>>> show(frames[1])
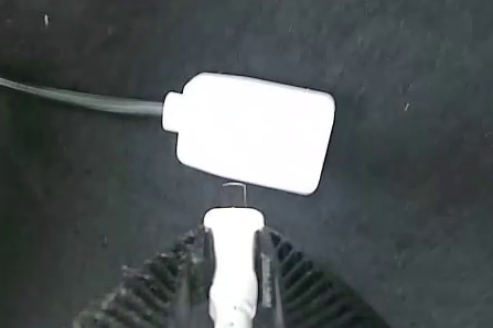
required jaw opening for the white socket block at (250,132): 3.3 centimetres
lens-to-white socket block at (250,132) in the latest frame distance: 15.8 centimetres
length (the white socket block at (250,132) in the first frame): 5.5 centimetres
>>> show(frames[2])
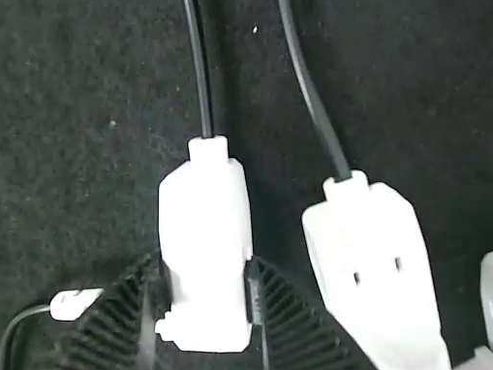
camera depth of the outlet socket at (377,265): 11.6 centimetres
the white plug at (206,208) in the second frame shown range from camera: 11.6 centimetres
